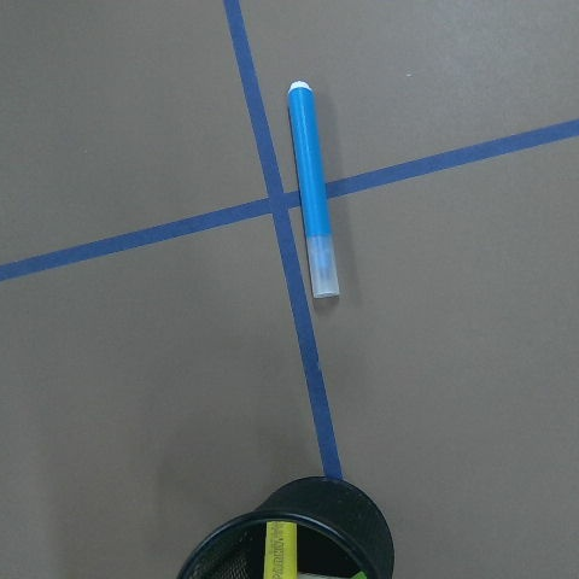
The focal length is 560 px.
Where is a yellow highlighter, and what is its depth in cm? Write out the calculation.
Pixel: (280, 560)
Endpoints: (265, 550), (296, 550)
Apparent span = 296 - 265 = 31 px
True span ≈ 1.4 cm
Depth = focal length * true span / apparent span = 560 * 1.4 / 31 = 25.3 cm
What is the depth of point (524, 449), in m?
0.309
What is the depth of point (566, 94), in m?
0.336
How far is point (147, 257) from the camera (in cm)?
34.8
